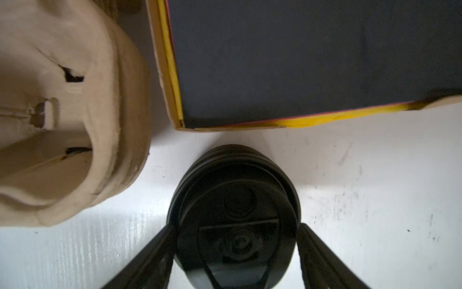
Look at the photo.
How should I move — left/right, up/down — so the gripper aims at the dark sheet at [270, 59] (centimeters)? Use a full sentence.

For the TCP to aim directly at the dark sheet, the required in-plane correction is 2.1 centimeters to the right and 8.6 centimeters up.

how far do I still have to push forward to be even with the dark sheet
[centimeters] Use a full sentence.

Measured along the approach axis, the fingertips are short of the dark sheet by 4.1 centimeters.

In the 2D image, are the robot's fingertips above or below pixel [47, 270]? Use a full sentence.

The robot's fingertips appear above pixel [47, 270] in the 2D image.

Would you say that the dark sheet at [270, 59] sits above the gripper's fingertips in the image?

Yes.

